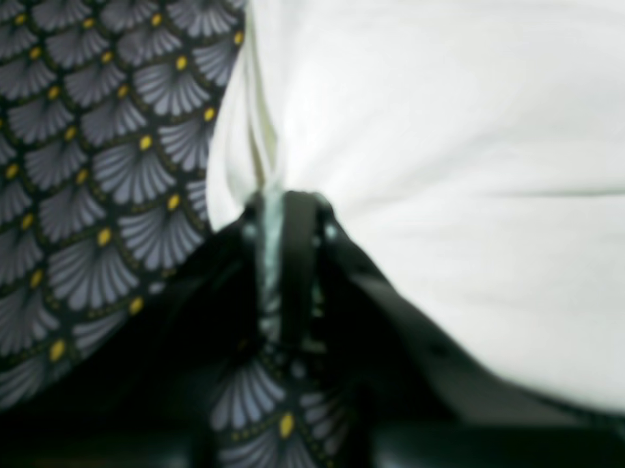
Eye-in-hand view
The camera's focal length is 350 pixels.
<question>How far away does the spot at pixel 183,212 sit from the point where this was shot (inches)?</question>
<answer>5.0 in or so.</answer>
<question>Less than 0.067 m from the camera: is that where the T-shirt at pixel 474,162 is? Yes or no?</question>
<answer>no</answer>
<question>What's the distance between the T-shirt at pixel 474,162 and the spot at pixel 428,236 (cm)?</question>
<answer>The distance is about 3.2 cm.</answer>
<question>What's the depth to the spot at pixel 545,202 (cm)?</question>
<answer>Roughly 12.2 cm from the viewpoint.</answer>
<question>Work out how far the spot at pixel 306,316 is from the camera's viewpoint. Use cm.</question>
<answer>That's 10.4 cm.</answer>
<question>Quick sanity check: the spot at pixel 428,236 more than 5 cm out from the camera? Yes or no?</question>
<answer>yes</answer>
